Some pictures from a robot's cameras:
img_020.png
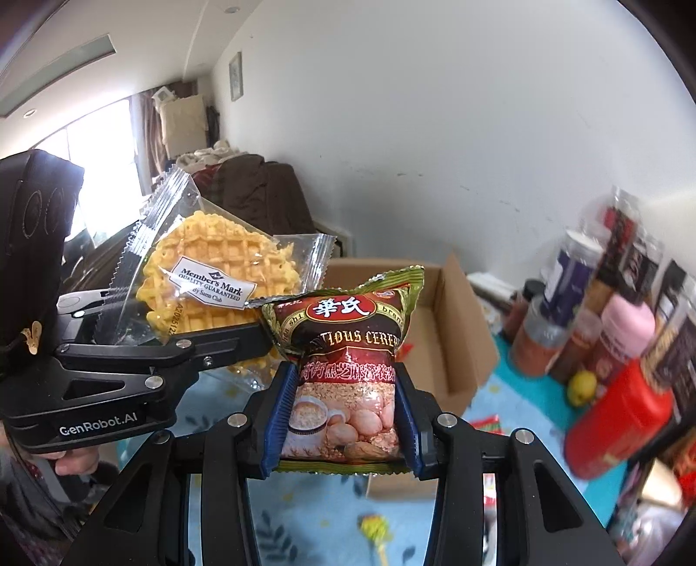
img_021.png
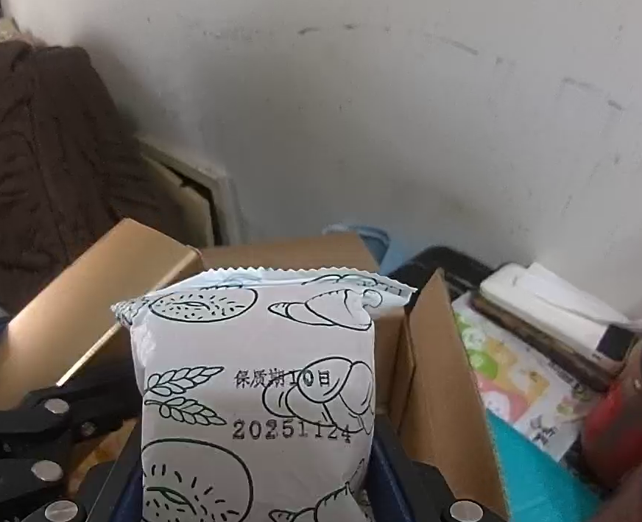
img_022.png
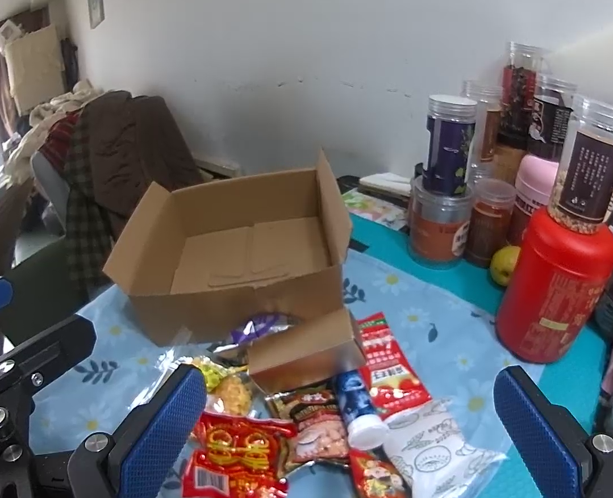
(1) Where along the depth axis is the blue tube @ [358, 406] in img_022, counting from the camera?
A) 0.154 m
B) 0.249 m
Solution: B) 0.249 m
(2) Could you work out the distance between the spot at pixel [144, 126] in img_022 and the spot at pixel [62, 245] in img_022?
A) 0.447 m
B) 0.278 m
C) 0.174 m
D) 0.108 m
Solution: A) 0.447 m
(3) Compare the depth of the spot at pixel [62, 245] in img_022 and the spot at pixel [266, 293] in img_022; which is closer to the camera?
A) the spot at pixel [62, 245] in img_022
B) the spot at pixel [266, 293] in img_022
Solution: B) the spot at pixel [266, 293] in img_022
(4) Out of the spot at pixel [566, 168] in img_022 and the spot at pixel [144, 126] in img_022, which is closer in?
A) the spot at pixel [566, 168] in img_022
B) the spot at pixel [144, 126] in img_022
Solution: A) the spot at pixel [566, 168] in img_022
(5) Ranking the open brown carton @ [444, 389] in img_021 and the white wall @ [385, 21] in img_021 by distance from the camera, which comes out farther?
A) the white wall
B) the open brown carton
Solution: A) the white wall
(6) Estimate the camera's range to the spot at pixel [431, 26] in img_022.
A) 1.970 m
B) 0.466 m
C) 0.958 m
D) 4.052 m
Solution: B) 0.466 m
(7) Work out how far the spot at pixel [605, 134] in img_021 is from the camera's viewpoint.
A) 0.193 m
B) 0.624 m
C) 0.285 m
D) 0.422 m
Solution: C) 0.285 m
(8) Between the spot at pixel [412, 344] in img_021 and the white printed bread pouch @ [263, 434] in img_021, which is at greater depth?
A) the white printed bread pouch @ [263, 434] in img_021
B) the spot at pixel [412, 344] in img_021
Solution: B) the spot at pixel [412, 344] in img_021
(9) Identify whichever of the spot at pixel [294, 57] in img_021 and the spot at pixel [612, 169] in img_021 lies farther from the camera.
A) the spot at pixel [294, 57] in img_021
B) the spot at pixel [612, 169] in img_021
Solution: A) the spot at pixel [294, 57] in img_021
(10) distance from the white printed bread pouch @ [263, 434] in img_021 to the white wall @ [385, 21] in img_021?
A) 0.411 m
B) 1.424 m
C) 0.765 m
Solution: A) 0.411 m
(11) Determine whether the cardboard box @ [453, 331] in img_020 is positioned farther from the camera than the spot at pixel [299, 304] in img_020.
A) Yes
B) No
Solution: A) Yes
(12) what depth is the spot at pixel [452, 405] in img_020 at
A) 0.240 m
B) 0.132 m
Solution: A) 0.240 m
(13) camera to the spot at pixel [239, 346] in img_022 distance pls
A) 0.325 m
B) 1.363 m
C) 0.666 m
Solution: A) 0.325 m
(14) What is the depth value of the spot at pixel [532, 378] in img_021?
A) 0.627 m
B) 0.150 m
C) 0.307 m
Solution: C) 0.307 m
